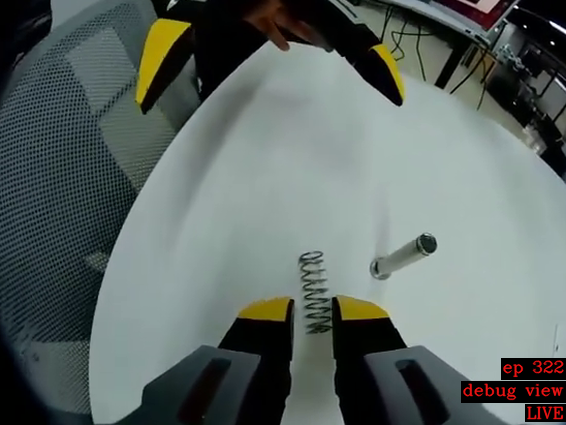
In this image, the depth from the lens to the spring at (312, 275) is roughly 0.135 m.
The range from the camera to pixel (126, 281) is 0.123 m.
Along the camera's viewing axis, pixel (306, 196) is 0.163 m out.
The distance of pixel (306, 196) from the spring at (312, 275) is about 0.059 m.
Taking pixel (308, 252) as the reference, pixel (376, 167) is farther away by 0.039 m.
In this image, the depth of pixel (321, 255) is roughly 0.142 m.
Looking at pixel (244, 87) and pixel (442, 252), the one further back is pixel (244, 87).
